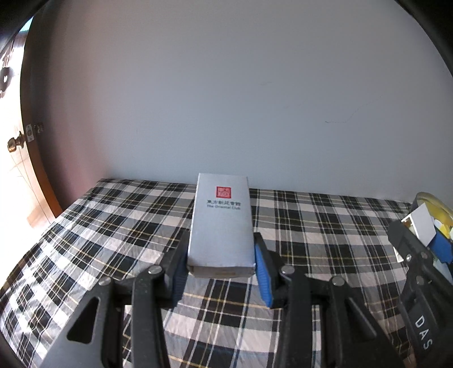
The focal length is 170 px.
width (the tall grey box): 0.039 metres
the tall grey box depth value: 0.106 metres
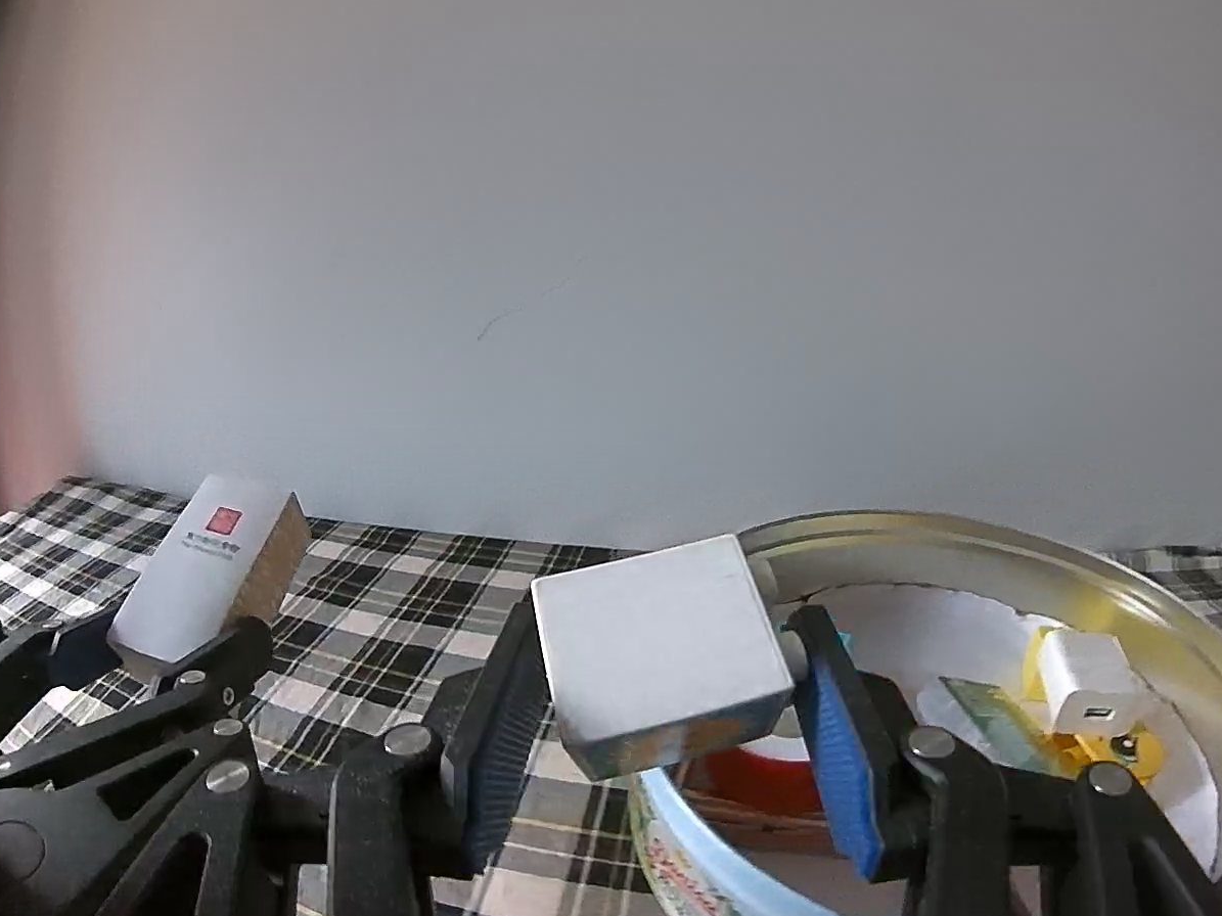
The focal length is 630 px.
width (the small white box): 0.036 metres
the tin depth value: 0.123 metres
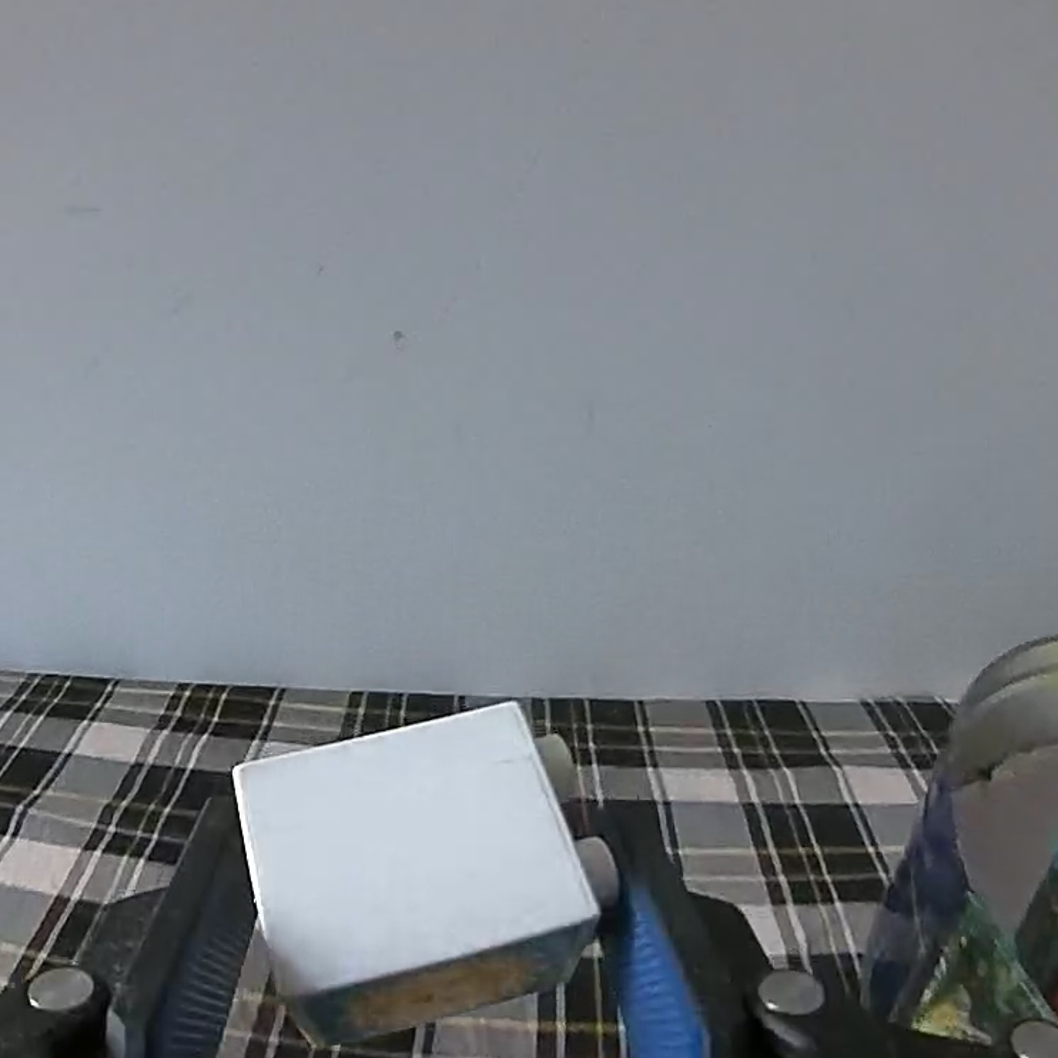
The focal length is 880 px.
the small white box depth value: 0.096 metres
